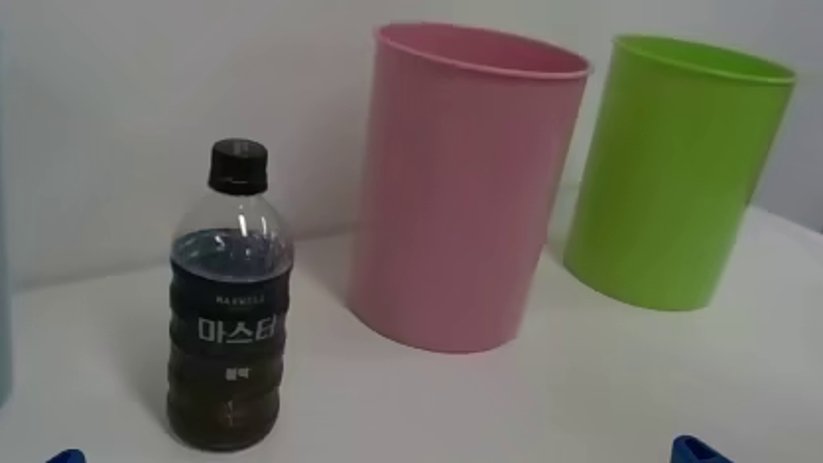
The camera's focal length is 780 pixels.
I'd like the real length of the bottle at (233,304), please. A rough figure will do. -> About 187 millimeters
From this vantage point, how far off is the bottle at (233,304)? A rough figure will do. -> About 416 millimeters
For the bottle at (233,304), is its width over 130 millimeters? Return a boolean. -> False
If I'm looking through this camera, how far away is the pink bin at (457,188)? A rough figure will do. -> About 543 millimeters
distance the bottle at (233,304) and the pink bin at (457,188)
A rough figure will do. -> About 197 millimeters
